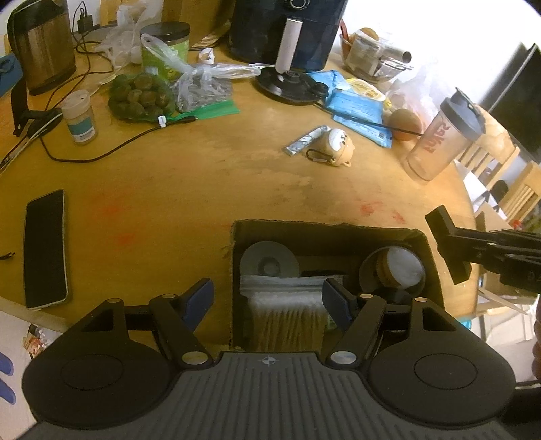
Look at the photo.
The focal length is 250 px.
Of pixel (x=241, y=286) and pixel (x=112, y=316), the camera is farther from pixel (x=241, y=286).
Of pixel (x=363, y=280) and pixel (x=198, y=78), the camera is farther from pixel (x=198, y=78).
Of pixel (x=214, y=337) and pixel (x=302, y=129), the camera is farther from pixel (x=302, y=129).
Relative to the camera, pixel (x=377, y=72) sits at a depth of 59 cm.
